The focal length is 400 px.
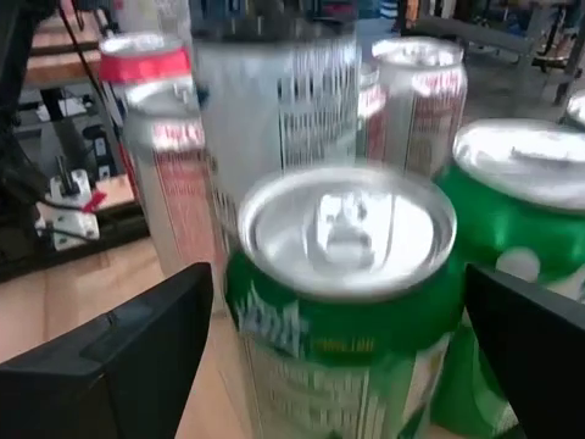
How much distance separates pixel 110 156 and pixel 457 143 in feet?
6.426

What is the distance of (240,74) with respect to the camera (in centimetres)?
11.3

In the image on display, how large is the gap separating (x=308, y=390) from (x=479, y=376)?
0.273 feet

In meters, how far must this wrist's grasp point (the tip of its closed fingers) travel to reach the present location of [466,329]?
0.057

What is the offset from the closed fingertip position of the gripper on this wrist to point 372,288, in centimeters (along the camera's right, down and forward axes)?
(0.0, -0.4, -3.0)

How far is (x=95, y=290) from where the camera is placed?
0.455 m

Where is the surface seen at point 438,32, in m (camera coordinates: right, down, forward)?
(1.225, -1.572, 3.223)

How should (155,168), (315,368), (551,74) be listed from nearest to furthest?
(315,368), (155,168), (551,74)

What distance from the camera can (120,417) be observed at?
6.5cm

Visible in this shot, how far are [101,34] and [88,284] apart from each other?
1286 millimetres

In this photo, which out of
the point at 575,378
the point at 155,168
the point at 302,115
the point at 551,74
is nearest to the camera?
the point at 575,378

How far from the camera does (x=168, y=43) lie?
0.265 meters

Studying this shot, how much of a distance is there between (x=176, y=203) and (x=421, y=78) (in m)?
0.145

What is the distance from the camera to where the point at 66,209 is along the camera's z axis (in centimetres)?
51.5

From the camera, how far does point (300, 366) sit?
90 mm

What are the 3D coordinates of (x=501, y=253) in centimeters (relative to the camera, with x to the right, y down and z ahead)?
(6.1, 1.0, 11.1)

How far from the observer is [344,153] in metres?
0.136

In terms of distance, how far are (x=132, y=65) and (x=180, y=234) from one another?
0.123m

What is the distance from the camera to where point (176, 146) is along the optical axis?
0.170 meters

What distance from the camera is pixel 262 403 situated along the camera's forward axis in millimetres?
107

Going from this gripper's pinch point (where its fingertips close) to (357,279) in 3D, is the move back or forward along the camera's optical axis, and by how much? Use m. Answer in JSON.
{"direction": "back", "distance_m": 0.029}

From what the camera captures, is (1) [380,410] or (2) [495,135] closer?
(1) [380,410]

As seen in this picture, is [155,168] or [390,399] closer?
[390,399]

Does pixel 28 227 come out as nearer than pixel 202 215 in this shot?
No

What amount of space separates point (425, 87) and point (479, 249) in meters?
0.129

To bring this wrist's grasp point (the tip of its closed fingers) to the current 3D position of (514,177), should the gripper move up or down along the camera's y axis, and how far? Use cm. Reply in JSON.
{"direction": "up", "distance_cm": 2.9}

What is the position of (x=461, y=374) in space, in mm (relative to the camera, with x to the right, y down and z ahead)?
(65, 59, 148)
